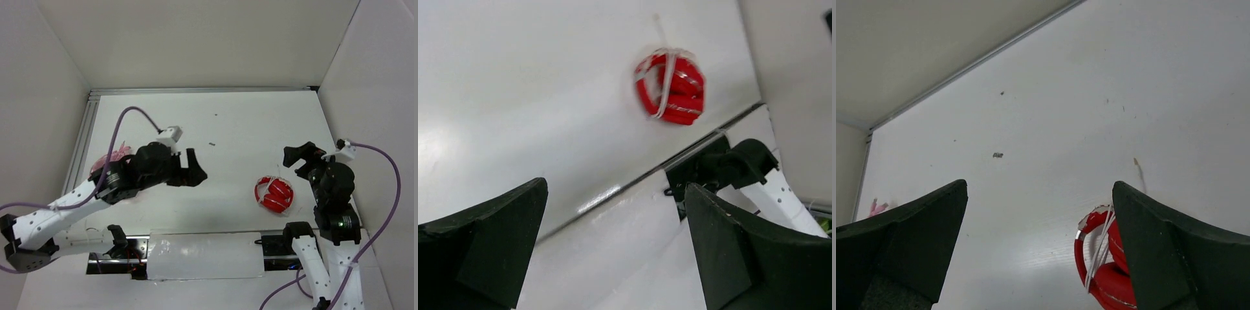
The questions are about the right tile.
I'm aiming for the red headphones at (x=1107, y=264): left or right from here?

Looks like right.

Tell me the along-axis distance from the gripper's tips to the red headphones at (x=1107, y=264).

Around 2.1cm forward.

